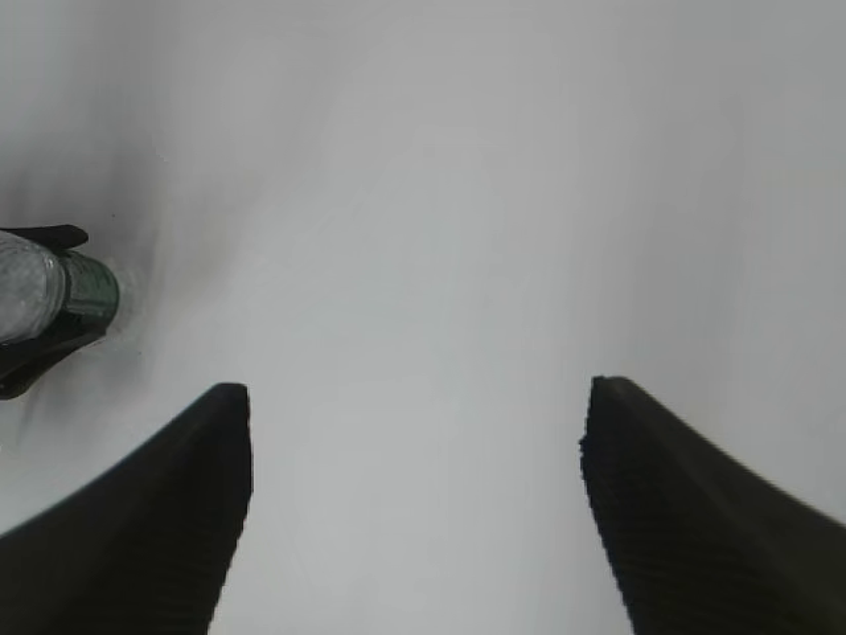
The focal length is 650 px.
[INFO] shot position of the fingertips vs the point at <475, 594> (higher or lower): Higher
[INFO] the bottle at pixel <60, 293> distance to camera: 35 centimetres
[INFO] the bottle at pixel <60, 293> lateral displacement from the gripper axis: Left by 19 centimetres
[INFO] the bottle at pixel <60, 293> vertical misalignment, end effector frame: Down by 7 centimetres
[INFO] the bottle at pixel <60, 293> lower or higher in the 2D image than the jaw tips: Higher
